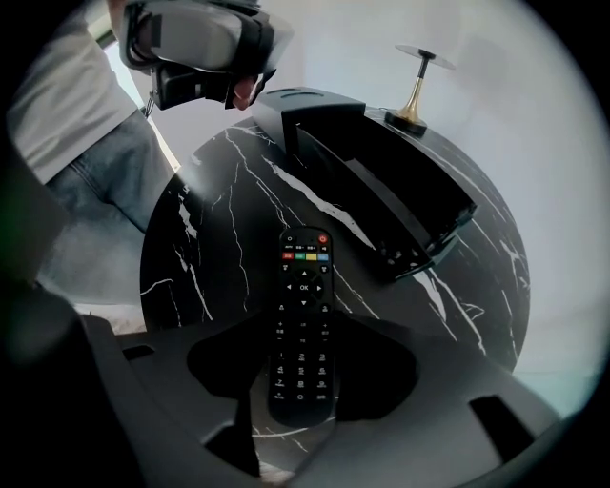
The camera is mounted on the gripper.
estimated depth of the point at (326, 250) (m) ... 0.109
the slim black plastic remote control depth (m) ... 0.101
camera-to-point at (267, 143) distance (m) ... 0.237
Euclidean the point at (182, 195)–the open black rectangular container at (381, 206) (m) ... 0.274
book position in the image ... no book in this image
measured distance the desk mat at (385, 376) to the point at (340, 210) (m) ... can't see any desk mat
